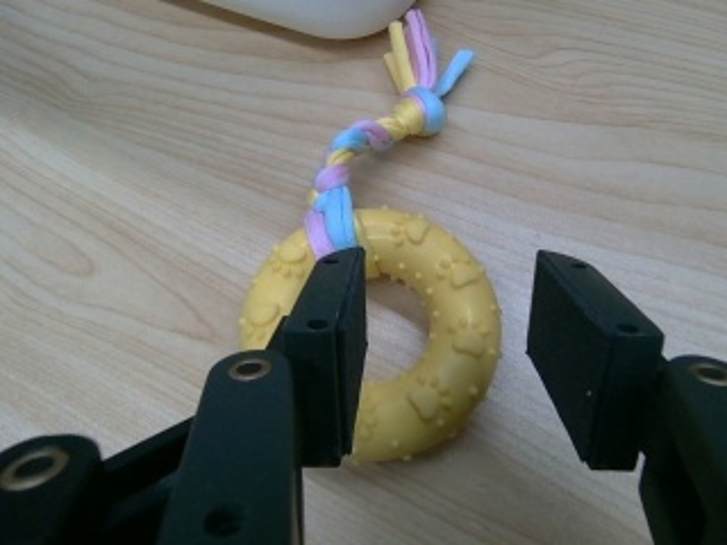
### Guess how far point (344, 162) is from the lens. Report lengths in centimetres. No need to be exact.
It's 15 centimetres away.

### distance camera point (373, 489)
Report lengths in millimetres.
126 millimetres from the camera.

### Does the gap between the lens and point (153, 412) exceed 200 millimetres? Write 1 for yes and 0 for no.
0

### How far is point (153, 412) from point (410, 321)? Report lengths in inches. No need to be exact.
Somewhere around 3 inches.

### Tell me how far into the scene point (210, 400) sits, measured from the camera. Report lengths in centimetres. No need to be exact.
Somewhere near 7 centimetres.

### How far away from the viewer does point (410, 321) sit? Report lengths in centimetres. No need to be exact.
14 centimetres or so.

